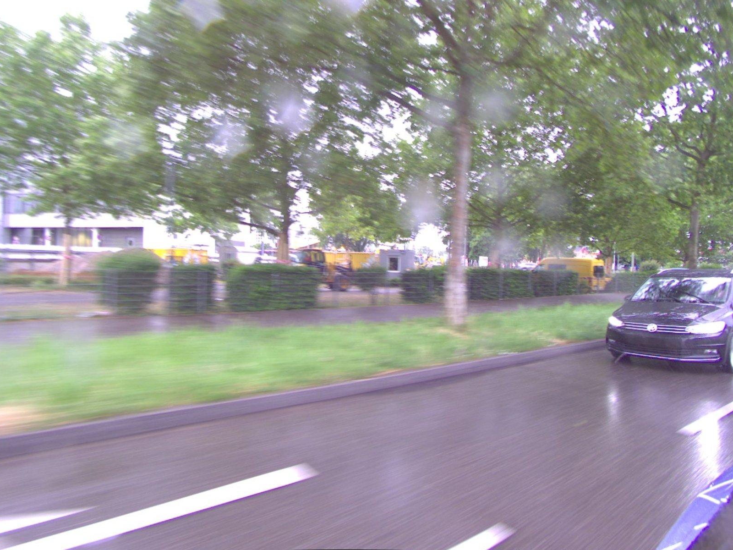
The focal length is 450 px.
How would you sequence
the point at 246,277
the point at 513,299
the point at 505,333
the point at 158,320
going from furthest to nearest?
the point at 513,299 > the point at 246,277 > the point at 158,320 > the point at 505,333

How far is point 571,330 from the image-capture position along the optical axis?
10.5 m

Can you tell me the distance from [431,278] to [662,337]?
41.5ft

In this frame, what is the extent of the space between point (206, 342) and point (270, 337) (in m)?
1.99

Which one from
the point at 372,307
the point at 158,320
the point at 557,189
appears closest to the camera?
the point at 158,320

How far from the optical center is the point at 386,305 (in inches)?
712

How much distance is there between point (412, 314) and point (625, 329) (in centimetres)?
828

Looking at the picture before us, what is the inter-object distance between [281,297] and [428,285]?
7.28 metres

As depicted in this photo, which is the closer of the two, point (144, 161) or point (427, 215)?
point (144, 161)

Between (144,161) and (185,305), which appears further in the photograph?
(144,161)

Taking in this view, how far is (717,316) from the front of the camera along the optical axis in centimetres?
728

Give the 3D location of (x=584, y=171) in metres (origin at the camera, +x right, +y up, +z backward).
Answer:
(10.69, 4.92, -22.75)

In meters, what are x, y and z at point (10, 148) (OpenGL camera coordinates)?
(-15.88, 5.41, -19.58)

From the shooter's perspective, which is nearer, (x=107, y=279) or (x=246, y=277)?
(x=107, y=279)

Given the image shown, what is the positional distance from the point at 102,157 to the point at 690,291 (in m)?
16.5

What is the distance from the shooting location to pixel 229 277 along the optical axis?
48.0 ft

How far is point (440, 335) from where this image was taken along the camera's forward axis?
8.74 meters

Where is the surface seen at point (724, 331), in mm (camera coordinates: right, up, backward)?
(5563, -843, -7311)

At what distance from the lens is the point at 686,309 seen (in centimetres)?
762

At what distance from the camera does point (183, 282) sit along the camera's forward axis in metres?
13.6

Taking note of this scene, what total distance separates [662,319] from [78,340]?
10128 millimetres

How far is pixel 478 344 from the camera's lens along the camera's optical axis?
321 inches

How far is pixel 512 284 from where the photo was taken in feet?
77.7
